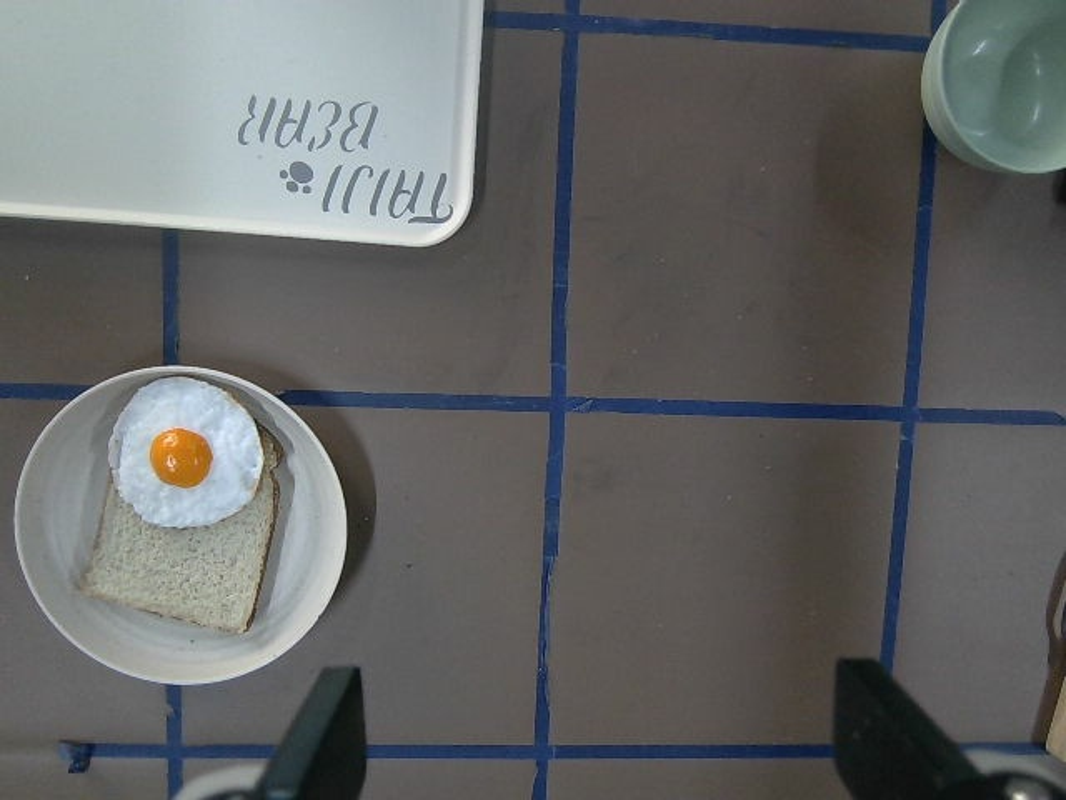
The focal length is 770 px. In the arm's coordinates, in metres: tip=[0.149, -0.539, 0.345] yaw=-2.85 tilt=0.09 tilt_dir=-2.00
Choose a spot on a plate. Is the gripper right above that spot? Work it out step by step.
Plate: pixel (145, 645)
Where the gripper would land: (524, 467)
Offset right in the image ~ -0.244 m
Offset up in the image ~ -0.105 m
Image right, in the arm's axes = (cos(yaw), sin(yaw)) = (cos(-2.85), sin(-2.85)) = (-0.958, -0.287)
Image up, in the arm's axes = (-sin(yaw), cos(yaw)) = (0.287, -0.958)
Move = offset right * image right + offset up * image up = -0.244 * (-0.958, -0.287) + (-0.105) * (0.287, -0.958) = (0.204, 0.171) m
Goal = tip + move = (0.149, -0.539) + (0.204, 0.171) = (0.353, -0.368) m
Length of the move = sqrt(0.204**2 + 0.171**2) = 0.266 m
Lined up (within 0.02 m)? 0.266 >= 0.02, so no
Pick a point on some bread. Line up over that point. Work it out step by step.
Bread: pixel (197, 575)
Where the gripper would land: (524, 467)
Offset right in the image ~ -0.206 m
Offset up in the image ~ -0.060 m
Image right, in the arm's axes = (cos(yaw), sin(yaw)) = (cos(-2.85), sin(-2.85)) = (-0.958, -0.287)
Image up, in the arm's axes = (-sin(yaw), cos(yaw)) = (0.287, -0.958)
Move = offset right * image right + offset up * image up = -0.206 * (-0.958, -0.287) + (-0.060) * (0.287, -0.958) = (0.180, 0.117) m
Goal = tip + move = (0.149, -0.539) + (0.180, 0.117) = (0.329, -0.422) m
Length of the move = sqrt(0.180**2 + 0.117**2) = 0.215 m
Lined up already (within 0.02 m)? 0.215 >= 0.02, so no
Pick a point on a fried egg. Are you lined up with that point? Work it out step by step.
Fried egg: pixel (184, 449)
Where the gripper would land: (524, 467)
Offset right in the image ~ -0.203 m
Offset up in the image ~ 0.021 m
Image right, in the arm's axes = (cos(yaw), sin(yaw)) = (cos(-2.85), sin(-2.85)) = (-0.958, -0.287)
Image up, in the arm's axes = (-sin(yaw), cos(yaw)) = (0.287, -0.958)
Move = offset right * image right + offset up * image up = -0.203 * (-0.958, -0.287) + 0.021 * (0.287, -0.958) = (0.201, 0.038) m
Goal = tip + move = (0.149, -0.539) + (0.201, 0.038) = (0.350, -0.501) m
Length of the move = sqrt(0.201**2 + 0.038**2) = 0.205 m
Lined up (within 0.02 m)? 0.205 >= 0.02, so no
